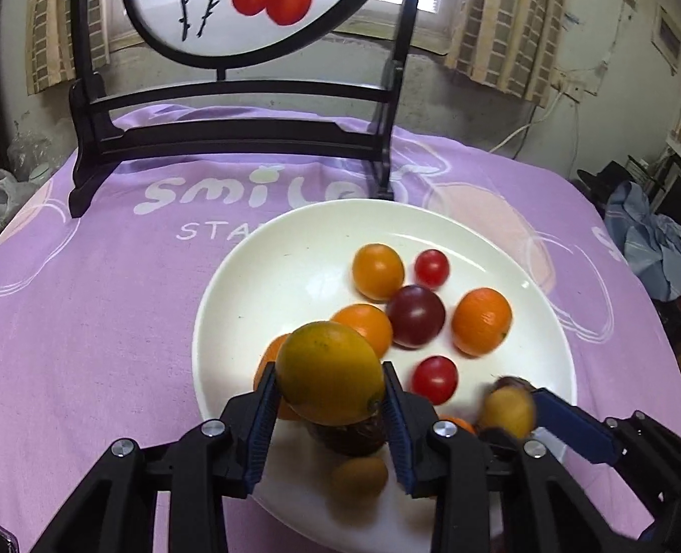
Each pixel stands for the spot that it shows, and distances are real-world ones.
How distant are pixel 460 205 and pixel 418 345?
0.20 m

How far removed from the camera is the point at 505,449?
0.07 metres

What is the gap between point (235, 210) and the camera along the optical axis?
263 mm

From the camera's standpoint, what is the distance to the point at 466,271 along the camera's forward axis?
0.817 ft

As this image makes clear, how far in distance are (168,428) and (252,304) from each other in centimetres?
9.6

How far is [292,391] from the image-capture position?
97 mm

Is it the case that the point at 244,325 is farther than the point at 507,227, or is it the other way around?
the point at 507,227

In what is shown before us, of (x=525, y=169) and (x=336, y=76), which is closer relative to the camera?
(x=525, y=169)

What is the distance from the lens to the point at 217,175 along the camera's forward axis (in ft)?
0.99

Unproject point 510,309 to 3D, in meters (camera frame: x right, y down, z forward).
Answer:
(0.113, 0.021, 0.183)

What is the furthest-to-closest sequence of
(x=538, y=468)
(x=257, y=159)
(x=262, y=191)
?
1. (x=257, y=159)
2. (x=262, y=191)
3. (x=538, y=468)

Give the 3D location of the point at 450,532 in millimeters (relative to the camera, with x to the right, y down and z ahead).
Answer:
(22, 49, 42)

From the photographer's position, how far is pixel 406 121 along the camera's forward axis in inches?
35.31

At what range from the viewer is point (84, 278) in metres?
0.19

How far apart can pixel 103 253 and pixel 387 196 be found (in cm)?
27.3

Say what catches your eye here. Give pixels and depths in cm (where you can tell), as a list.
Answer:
- white plate (252, 286): 19.9 cm
- purple tablecloth (58, 316)
- yellow-orange citrus fruit (327, 378): 9.3 cm
- black wooden stand (232, 136): 29.6 cm

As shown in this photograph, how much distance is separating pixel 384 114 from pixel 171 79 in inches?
33.37

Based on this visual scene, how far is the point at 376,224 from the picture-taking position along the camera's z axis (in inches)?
10.13
